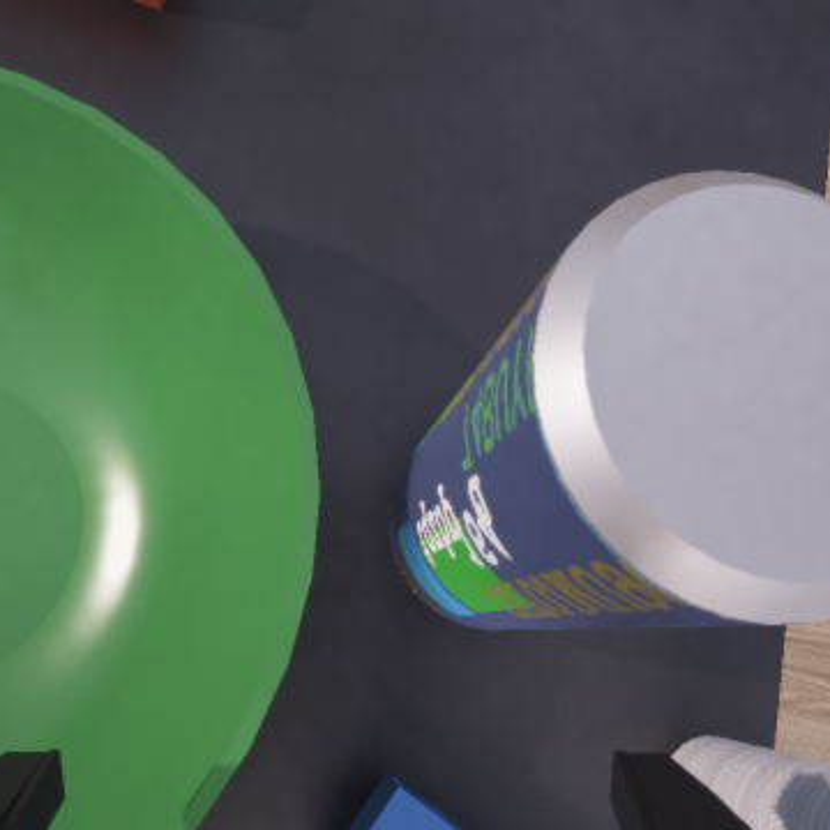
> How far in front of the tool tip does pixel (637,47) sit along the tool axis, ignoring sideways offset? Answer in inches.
7.0
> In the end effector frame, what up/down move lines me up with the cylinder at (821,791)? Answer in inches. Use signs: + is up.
-1.0
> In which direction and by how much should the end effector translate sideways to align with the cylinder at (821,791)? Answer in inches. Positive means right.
3.4
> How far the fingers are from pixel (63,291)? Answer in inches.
5.2
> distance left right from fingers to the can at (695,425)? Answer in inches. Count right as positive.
1.6
